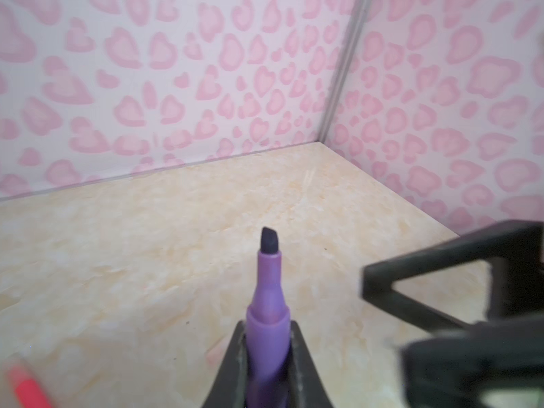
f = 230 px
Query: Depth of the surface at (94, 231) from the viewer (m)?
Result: Around 0.395 m.
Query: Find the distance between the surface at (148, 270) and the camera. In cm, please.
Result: Around 36.1 cm.
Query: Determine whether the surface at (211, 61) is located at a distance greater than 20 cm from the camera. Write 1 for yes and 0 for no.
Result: 1
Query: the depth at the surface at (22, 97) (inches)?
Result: Around 14.9 in.
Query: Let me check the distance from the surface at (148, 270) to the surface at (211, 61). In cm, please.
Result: Around 44.8 cm.
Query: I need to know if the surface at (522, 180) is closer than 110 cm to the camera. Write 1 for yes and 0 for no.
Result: 1
